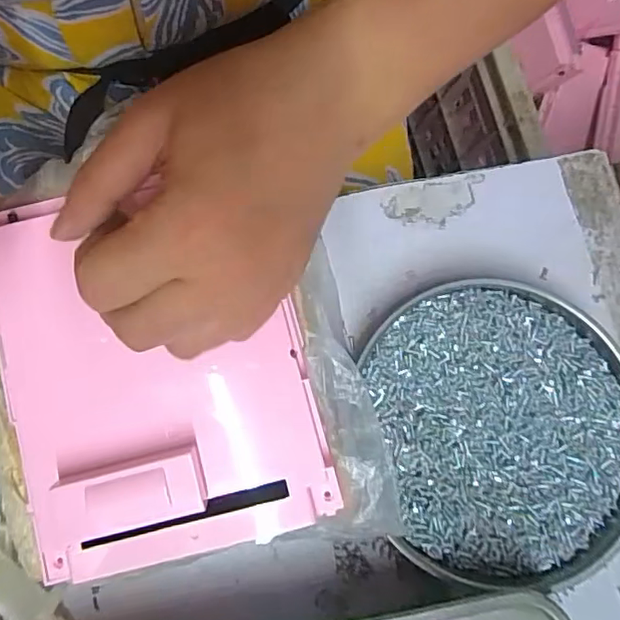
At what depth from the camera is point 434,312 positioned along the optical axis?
0.286 meters

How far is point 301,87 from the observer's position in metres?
0.176

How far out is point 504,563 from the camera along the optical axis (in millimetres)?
285

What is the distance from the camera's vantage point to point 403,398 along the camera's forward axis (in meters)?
0.290

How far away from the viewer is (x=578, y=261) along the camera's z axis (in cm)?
31.4

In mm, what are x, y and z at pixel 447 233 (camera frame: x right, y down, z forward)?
(71, -43, 305)

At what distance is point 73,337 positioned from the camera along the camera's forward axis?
0.749 feet

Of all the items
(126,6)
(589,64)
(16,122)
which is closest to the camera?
(126,6)

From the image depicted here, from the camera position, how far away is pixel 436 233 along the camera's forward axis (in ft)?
1.001

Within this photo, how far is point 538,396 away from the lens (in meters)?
0.289

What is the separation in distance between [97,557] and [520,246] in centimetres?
25.2

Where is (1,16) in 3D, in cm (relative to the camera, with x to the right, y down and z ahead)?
(-15.7, -14.9, 24.1)

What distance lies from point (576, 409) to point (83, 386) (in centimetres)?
22.8

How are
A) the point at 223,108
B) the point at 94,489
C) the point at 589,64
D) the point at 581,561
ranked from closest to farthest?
the point at 223,108 → the point at 94,489 → the point at 581,561 → the point at 589,64

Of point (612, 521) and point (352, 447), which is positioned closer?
point (352, 447)

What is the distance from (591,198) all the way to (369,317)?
0.449 ft

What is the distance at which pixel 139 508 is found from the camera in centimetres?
21.3

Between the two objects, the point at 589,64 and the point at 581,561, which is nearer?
the point at 581,561

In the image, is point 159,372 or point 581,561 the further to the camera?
point 581,561

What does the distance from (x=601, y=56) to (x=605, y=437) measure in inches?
20.10

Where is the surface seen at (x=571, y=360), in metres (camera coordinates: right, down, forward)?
(0.122, 0.021, 0.291)

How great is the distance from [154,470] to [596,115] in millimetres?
622

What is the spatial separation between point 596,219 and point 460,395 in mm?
122
